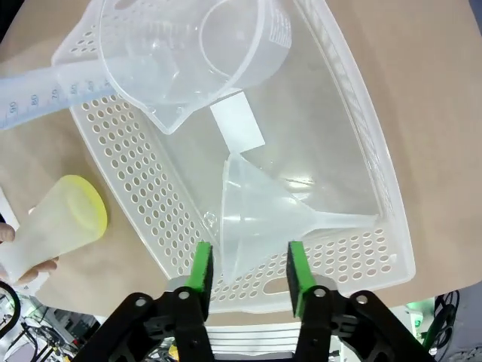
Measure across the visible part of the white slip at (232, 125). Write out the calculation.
Real size ≈ 3.5 cm
Edge pixels: (220, 131), (254, 117)
Size in pixels = √((254 - 220)² + (131 - 117)²) = 37 px
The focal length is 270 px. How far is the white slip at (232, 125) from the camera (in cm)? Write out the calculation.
Distance from the camera = focal length · real size / size in pixels = 270 · 3.5 / 37 = 25.5 cm
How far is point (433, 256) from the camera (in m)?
0.236
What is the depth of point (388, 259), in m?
0.194
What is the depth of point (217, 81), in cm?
23.6
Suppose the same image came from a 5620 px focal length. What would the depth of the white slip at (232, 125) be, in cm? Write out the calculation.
Distance from the camera = focal length · real size / size in pixels = 5620 · 3.5 / 37 = 531.6 cm
